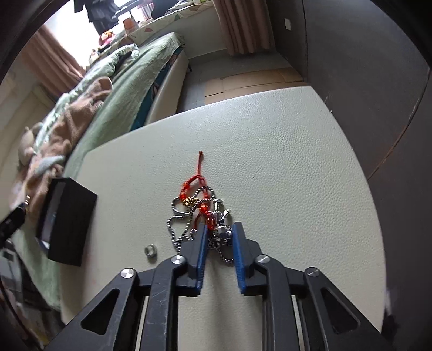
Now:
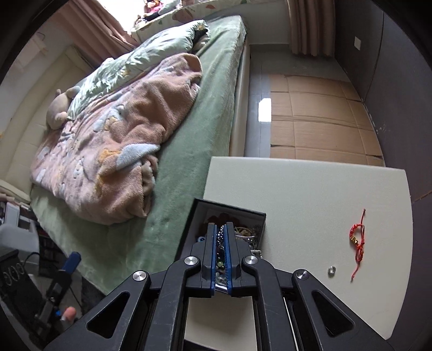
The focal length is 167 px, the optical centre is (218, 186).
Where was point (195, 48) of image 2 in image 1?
[118, 71]
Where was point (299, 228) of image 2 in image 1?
[118, 196]
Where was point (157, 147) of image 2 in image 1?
[62, 157]
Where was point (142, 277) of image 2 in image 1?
on the gripper
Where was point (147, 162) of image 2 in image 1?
[53, 169]
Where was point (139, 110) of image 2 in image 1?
[57, 131]
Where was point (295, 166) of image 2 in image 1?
[132, 135]
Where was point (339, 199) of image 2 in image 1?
[168, 149]
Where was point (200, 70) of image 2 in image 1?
[110, 88]
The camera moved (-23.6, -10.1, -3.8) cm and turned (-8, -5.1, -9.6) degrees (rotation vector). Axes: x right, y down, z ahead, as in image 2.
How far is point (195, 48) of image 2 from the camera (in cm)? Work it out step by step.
Match in image 1: (118, 71)
Lens distortion: too large to triangulate
Estimated depth ≈ 54.3 cm
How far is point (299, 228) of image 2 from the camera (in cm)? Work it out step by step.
Match in image 1: (118, 196)
Lens distortion: too large to triangulate
Estimated depth ≈ 23.3 cm
